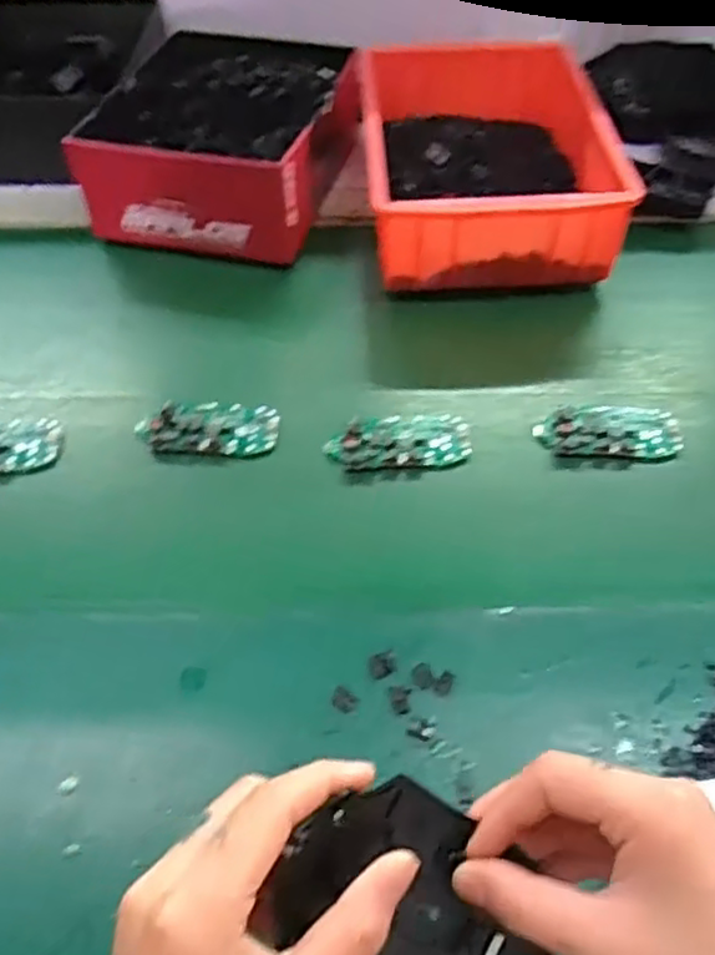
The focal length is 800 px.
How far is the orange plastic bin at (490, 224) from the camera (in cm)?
70.9
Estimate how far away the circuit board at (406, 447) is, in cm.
56.4
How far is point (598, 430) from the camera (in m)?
0.567
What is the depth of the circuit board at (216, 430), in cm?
57.0
